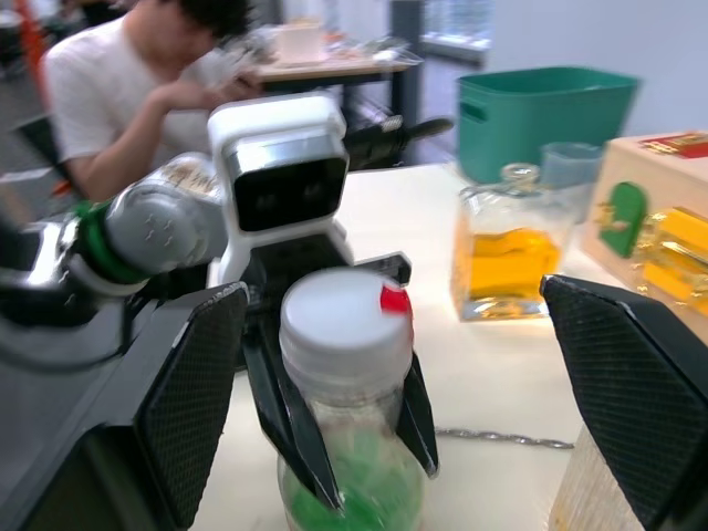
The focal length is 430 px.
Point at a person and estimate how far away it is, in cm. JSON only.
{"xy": [145, 77], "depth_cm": 89.4}
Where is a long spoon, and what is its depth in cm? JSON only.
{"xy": [521, 440], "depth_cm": 29.1}
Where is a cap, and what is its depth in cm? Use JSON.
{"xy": [345, 321], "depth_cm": 12.1}
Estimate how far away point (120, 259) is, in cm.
28.0
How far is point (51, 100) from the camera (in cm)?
85.5
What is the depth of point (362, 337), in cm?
11.4
